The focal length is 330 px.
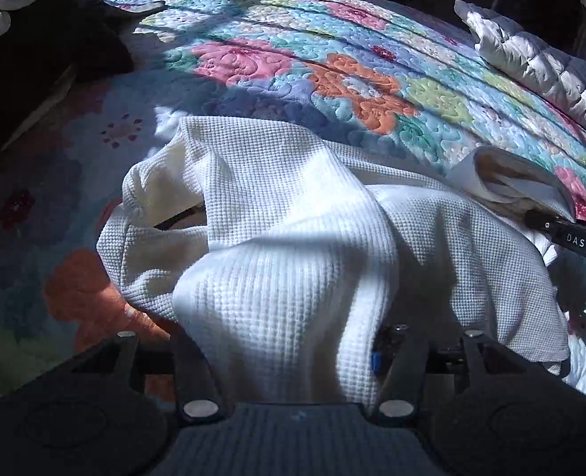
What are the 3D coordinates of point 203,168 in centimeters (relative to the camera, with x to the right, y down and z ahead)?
(-5.4, -4.1, 19.3)

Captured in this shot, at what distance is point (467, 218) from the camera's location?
7.31 inches

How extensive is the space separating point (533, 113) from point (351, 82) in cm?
43.0

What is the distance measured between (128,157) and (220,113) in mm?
117

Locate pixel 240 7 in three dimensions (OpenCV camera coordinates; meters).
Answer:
(-0.112, -0.484, 0.576)

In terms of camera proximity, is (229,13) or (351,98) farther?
(229,13)

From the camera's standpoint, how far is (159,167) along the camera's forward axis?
192 mm

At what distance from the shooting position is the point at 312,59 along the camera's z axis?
1.478 ft

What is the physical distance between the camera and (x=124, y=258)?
16.8 centimetres

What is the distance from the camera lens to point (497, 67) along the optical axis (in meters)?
0.619

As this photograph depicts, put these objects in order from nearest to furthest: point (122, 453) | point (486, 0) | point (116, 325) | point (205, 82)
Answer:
point (122, 453) → point (116, 325) → point (205, 82) → point (486, 0)

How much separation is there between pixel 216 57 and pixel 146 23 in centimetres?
23.7

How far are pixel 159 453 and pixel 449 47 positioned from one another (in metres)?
0.852

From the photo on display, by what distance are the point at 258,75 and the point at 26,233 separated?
0.332m

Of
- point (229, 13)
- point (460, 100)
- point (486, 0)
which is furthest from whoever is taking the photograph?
point (486, 0)

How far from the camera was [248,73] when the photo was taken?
0.401m

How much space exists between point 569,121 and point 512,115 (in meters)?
0.299

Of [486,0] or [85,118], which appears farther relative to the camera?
[486,0]

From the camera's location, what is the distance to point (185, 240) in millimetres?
183

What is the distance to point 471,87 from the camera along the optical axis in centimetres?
52.2

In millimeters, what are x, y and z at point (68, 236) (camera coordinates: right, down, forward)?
(-198, -1, 247)

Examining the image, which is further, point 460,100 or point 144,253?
point 460,100

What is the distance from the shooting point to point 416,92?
1.487 ft
